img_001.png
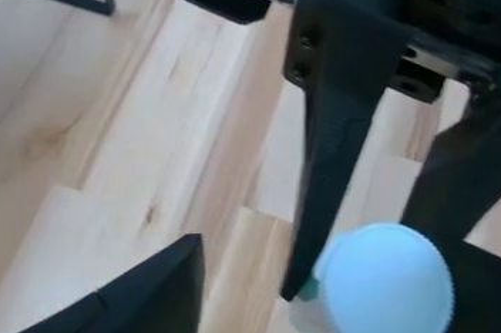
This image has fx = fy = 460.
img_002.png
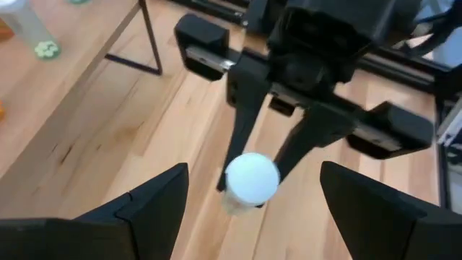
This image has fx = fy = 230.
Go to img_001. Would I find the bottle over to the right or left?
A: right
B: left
A
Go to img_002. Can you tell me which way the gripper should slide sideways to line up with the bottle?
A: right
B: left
B
